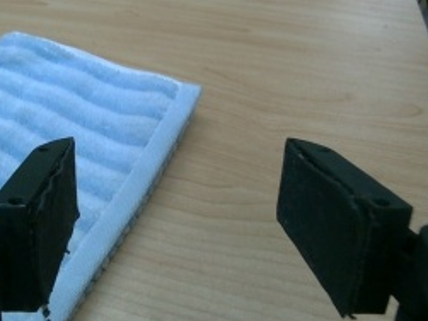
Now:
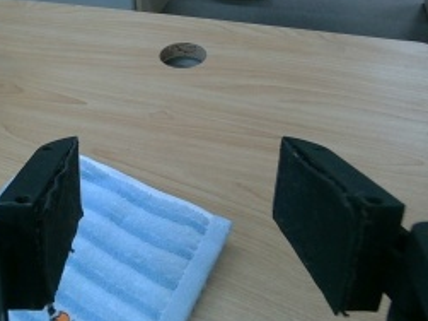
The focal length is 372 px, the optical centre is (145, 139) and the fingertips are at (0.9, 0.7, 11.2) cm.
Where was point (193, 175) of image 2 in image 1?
[160, 61]
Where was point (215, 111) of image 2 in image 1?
[182, 10]
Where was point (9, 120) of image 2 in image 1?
out of view
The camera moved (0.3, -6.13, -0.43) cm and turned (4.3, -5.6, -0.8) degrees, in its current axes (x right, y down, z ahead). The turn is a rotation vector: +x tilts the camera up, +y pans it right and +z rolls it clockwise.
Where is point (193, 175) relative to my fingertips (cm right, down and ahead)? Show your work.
In image 1: (160, 61)
Lens distortion: small
Without the rotation = (160, 61) rotated by (-4.3, 5.6, 0.8) degrees = (197, 90)
Parallax in y = 90 - 175 = -85 px
Pixels from centre = 90 - 139 = -49 px
Depth = (focal length * move down - pixels from centre * move ahead) / parallax = (372 * (-6.13) - (-49) * (-0.43)) / (-85) = (-2280.36 - 21.07) / (-85) = -2301.43 / (-85) = 27.1 cm
Right of the camera = (x - centre x) * depth / focal length = (193 - 145) * 27.1 / 372 = 3.5 cm
Down from the camera = (y - centre y) * depth / focal length = (175 - 139) * 27.1 / 372 = 2.6 cm
Offset = (right, down, depth) - fingertips = (3.5, 2.6, 27.1) - (0.9, 0.7, 11.2) = (2.6, 1.9, 15.9) cm
Between the fingers? no
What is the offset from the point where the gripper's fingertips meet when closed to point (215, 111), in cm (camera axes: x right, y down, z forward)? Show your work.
In image 1: (182, 10)
Lens distortion: small
Without the rotation = (182, 10) rotated by (-4.3, 5.6, 0.8) degrees = (220, 40)
Parallax in y = 40 - 111 = -71 px
Pixels from centre = 40 - 139 = -99 px
Depth = (focal length * move down - pixels from centre * move ahead) / parallax = (372 * (-6.13) - (-99) * (-0.43)) / (-71) = (-2280.36 - 42.57) / (-71) = -2322.93 / (-71) = 32.7 cm
Right of the camera = (x - centre x) * depth / focal length = (215 - 145) * 32.7 / 372 = 6.2 cm
Down from the camera = (y - centre y) * depth / focal length = (111 - 139) * 32.7 / 372 = -2.5 cm
Offset = (right, down, depth) - fingertips = (6.2, -2.5, 32.7) - (0.9, 0.7, 11.2) = (5.3, -3.2, 21.5) cm
Between the fingers? no
